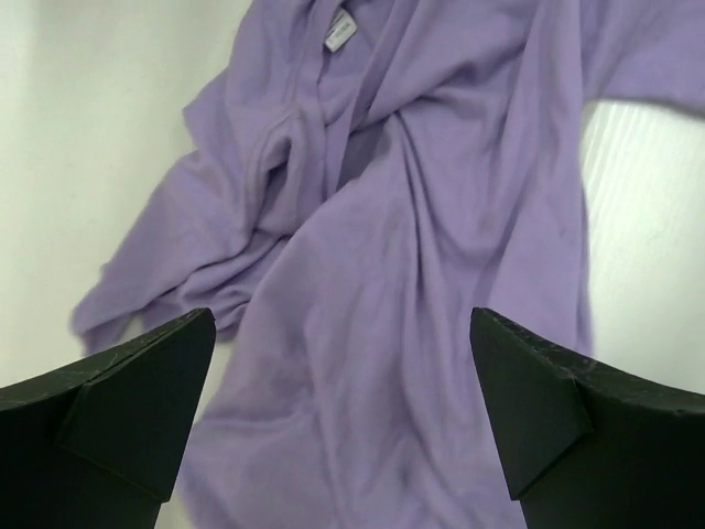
[request] Does point (555, 53) or point (283, 347) sit farther from the camera?
[reply] Point (283, 347)
[request] What's the camera's distance to the t-shirt located at (419, 222) in cm?
[reply] About 25.6 cm
[request] In this image, which is closer: point (215, 73) or point (15, 170)?
[reply] Point (215, 73)
[request] Looking at this photo, what's the depth of point (438, 138) in cm?
[reply] About 26.3 cm
[request] Looking at this photo, would you say point (115, 363) is nearer to the camera than point (264, 496)?
[reply] Yes
[request] Could you work out the distance between point (115, 363) and the t-shirt located at (419, 222) in cm?
[reply] About 19.2 cm
